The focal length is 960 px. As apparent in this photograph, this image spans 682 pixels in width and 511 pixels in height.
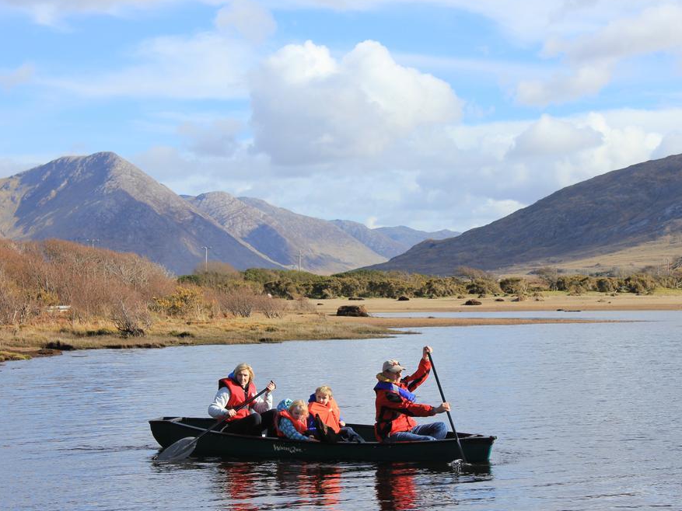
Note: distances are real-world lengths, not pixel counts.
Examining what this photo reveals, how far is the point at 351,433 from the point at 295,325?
133ft

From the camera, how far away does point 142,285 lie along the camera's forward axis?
71031mm

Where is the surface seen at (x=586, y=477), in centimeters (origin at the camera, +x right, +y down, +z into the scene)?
(496, 450, 1929)

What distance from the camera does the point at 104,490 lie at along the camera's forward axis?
18859 mm

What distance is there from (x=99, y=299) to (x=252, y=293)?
1514 centimetres

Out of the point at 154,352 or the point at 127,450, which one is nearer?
the point at 127,450

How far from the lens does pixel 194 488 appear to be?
19218 millimetres

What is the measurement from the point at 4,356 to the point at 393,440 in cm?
2809

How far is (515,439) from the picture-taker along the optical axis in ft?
77.1

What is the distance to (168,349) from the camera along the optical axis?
5112 cm

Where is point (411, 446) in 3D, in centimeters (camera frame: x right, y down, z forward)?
(149, 401, 2015)

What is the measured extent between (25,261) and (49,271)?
21.1 feet

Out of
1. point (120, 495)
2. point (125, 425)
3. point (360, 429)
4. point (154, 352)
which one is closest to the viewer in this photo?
point (120, 495)

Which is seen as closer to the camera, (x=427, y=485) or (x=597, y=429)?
(x=427, y=485)

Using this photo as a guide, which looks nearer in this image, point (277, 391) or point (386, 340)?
point (277, 391)

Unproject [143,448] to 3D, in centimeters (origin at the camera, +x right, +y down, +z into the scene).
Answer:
(-478, 468, 2333)

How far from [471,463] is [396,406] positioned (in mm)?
1993

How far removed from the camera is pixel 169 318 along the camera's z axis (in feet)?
214

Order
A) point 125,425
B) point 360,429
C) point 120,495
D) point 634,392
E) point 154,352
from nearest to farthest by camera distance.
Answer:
point 120,495 → point 360,429 → point 125,425 → point 634,392 → point 154,352

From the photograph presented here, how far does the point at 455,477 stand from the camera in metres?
19.7

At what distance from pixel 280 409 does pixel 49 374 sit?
19596 mm

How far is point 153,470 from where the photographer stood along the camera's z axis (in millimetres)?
20943

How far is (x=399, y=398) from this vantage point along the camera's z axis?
20.2 metres
